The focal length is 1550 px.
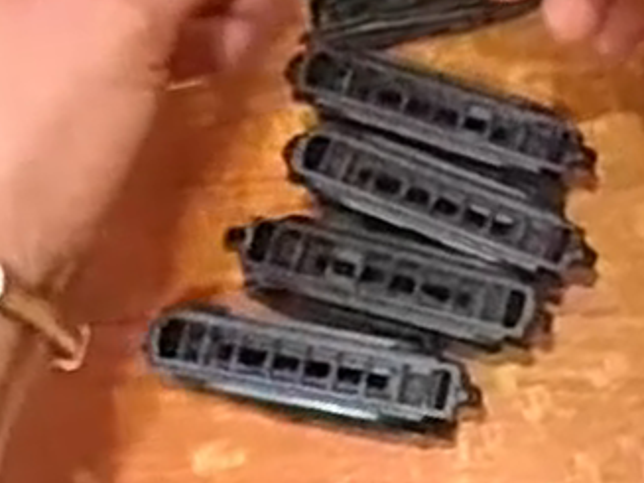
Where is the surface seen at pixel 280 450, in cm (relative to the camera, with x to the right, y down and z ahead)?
(-1.0, 5.2, 40.3)

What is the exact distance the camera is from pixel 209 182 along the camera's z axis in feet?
1.400

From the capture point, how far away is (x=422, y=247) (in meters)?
0.393

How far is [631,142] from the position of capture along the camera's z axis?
1.360 ft

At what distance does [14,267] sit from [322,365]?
3.87 inches

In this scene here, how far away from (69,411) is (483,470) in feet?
0.346

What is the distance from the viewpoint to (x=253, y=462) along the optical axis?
1.322ft

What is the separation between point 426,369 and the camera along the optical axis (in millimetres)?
386

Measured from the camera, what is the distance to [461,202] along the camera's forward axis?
39.6 centimetres

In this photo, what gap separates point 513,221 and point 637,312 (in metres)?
0.041

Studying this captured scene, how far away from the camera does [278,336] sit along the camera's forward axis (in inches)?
15.39

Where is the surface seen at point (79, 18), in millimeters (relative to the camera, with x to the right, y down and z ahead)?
(-48, -45, 323)

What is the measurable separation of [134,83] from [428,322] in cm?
10.4

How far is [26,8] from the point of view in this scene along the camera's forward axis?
32.4 centimetres

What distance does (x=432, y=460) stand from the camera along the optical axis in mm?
397

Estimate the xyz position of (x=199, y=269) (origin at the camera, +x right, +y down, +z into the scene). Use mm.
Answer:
(-31, 7, 419)
